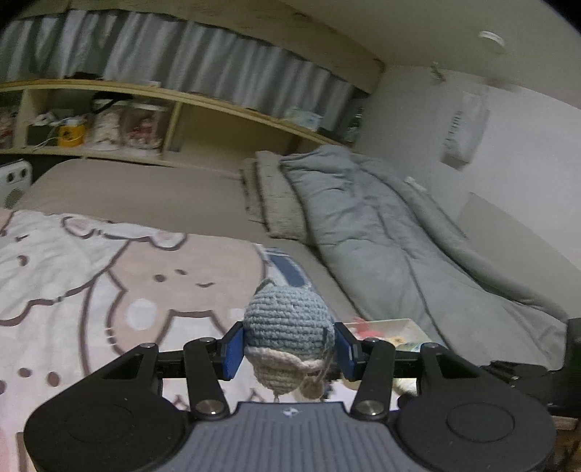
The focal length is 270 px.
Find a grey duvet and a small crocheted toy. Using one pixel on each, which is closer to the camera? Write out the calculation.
Grey duvet: pixel (400, 259), depth ≈ 68.1 cm
Small crocheted toy: pixel (289, 332), depth ≈ 12.9 cm
Depths: 12.9 < 68.1
Answer: small crocheted toy
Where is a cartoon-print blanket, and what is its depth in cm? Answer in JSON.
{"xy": [87, 289], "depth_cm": 34.2}
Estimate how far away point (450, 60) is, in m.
0.828
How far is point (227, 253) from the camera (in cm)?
58.4
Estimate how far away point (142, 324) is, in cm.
34.4
